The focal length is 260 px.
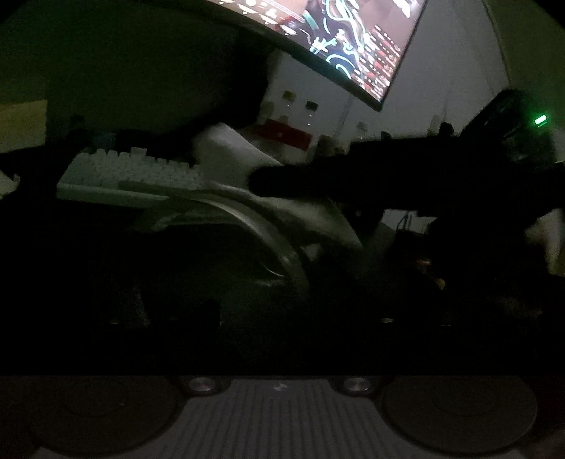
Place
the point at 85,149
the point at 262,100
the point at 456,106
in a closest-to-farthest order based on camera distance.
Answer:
the point at 85,149
the point at 262,100
the point at 456,106

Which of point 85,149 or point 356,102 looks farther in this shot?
point 356,102

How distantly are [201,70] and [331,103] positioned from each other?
375 millimetres

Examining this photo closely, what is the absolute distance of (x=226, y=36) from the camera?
1.423 ft

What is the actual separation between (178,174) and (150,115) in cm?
23.7

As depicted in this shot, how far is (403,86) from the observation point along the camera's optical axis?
2.480 ft

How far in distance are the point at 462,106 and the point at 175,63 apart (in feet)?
4.403

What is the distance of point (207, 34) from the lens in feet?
1.359

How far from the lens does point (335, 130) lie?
0.721 meters

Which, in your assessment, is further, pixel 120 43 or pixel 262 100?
pixel 262 100

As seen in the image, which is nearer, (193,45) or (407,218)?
(193,45)

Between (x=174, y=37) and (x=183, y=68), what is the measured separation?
7.9cm

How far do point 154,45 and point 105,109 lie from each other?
0.164m

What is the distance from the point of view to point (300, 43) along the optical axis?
299 mm

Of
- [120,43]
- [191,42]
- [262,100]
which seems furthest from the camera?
[262,100]

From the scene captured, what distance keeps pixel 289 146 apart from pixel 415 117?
0.605 m

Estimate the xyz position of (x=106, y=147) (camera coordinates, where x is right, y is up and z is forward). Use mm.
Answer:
(-289, 157, 349)

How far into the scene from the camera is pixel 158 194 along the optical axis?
0.283m

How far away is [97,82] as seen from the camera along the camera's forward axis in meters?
0.355

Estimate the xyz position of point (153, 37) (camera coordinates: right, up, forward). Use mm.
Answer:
(-257, 412, 365)

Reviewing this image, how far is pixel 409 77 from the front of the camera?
2.453 feet

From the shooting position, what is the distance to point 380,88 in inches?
16.36

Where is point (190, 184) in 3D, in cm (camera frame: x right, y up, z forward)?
(-11.9, 7.6, 33.0)
